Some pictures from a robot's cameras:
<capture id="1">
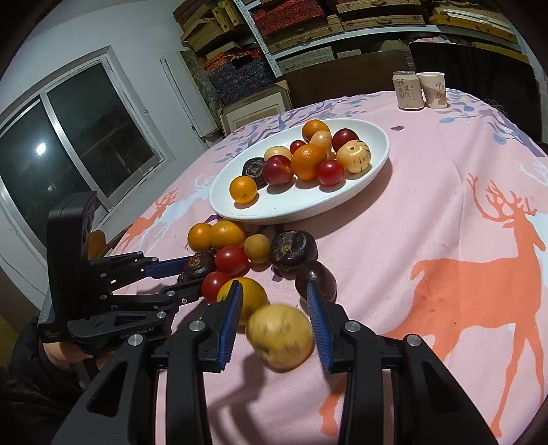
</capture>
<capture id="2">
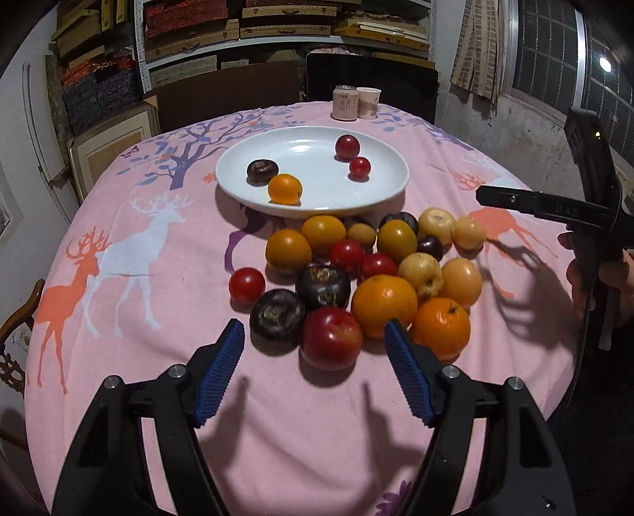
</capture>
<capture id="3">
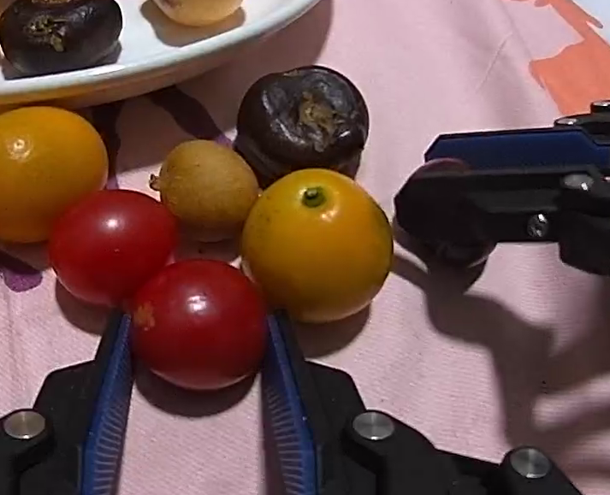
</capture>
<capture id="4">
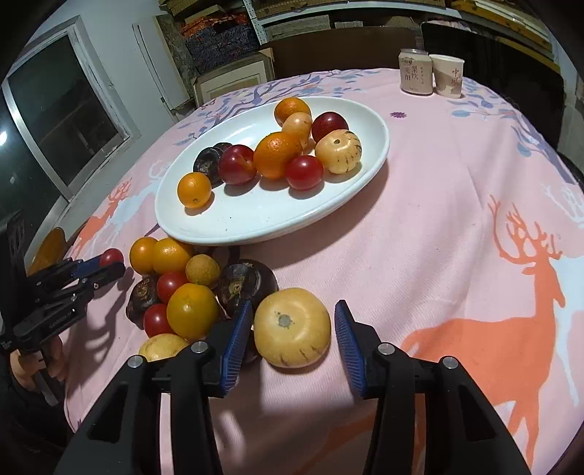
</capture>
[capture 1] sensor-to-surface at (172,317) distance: 139mm
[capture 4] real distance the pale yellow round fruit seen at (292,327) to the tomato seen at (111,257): 202mm
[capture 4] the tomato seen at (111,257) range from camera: 176mm
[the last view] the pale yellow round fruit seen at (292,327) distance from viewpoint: 102mm
